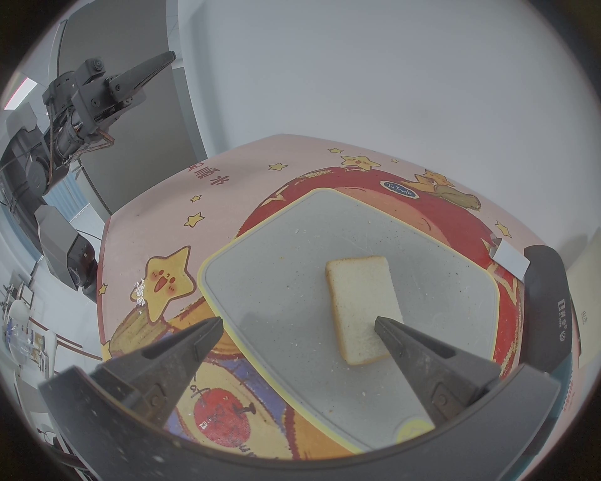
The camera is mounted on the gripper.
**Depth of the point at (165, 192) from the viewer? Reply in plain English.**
From the lens, the point at (165, 192) is about 28 cm away.

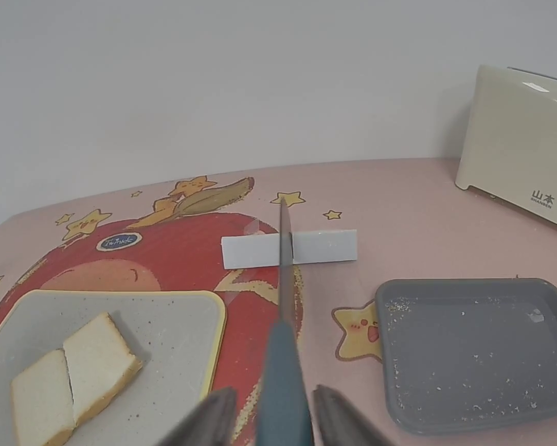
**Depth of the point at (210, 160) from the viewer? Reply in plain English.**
From the lens, the point at (210, 160) is about 43 cm away.

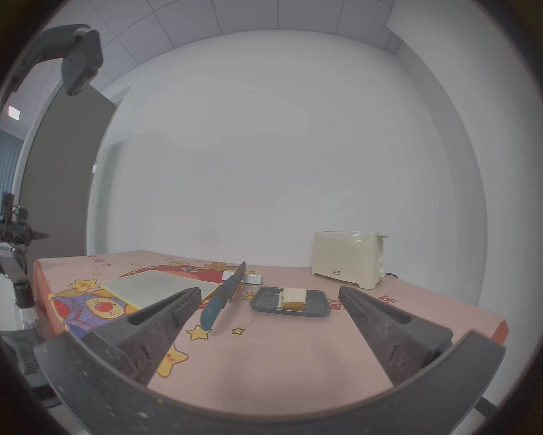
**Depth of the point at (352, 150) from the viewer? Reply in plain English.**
From the lens, the point at (352, 150) is about 65 cm away.

